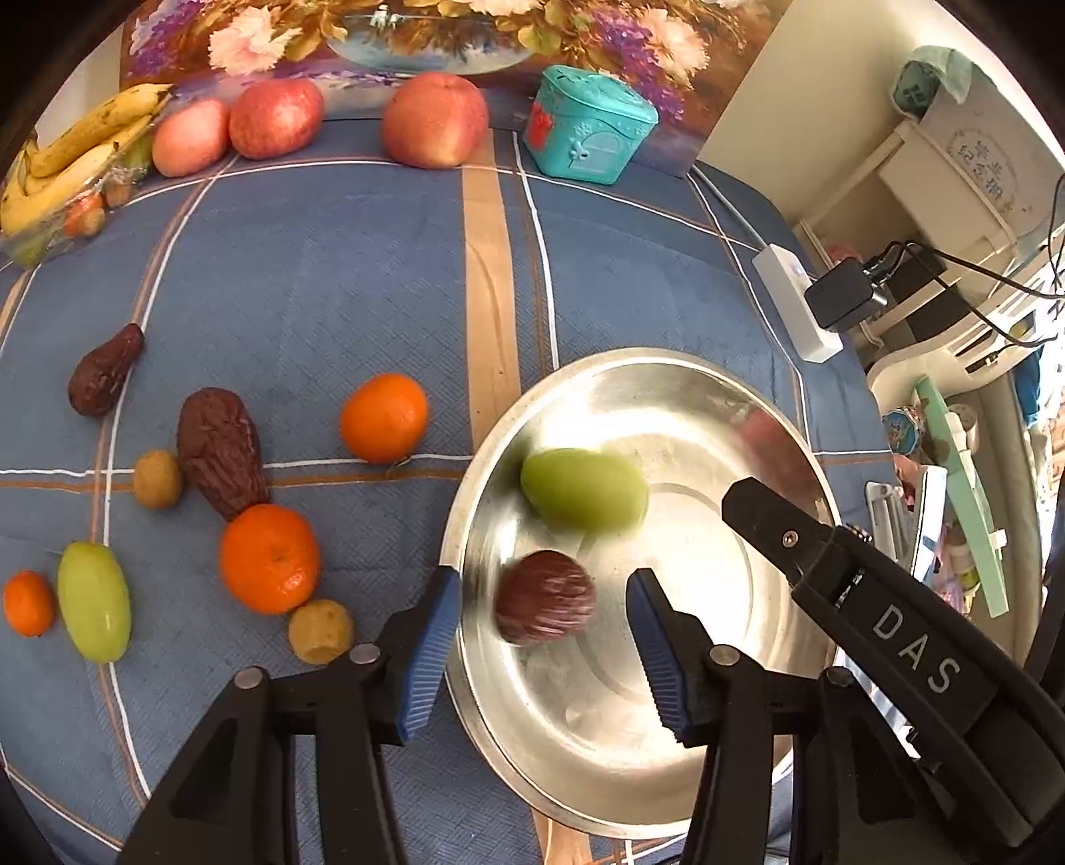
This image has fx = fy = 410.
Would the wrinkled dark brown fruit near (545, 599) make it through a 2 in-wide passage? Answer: Yes
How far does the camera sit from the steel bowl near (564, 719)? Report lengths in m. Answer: Depth: 0.151 m.
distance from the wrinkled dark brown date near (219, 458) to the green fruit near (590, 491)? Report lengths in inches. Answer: It's about 5.6 in.
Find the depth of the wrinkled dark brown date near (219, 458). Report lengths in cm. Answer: Looks like 11.7 cm.
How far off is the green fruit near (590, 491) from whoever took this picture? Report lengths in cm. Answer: It's 15.1 cm away.
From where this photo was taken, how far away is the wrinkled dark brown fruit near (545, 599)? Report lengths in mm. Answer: Depth: 136 mm.
